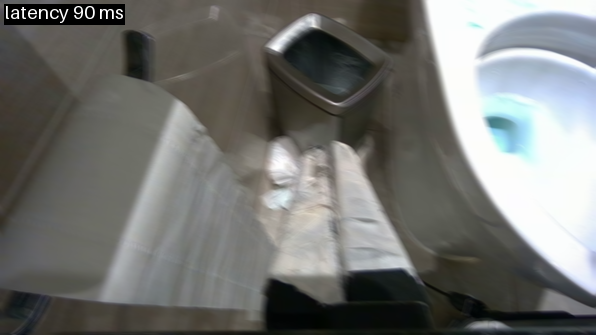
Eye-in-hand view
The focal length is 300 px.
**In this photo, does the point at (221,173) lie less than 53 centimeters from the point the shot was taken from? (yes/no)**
yes

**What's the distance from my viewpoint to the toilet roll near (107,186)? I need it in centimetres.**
12.9

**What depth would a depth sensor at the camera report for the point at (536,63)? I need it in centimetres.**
51.9

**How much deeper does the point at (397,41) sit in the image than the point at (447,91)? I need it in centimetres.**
58.4

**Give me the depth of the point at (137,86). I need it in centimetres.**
14.5

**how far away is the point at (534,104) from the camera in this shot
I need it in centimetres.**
55.4

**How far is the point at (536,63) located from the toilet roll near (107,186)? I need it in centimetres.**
65.7

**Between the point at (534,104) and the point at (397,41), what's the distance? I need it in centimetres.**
52.8

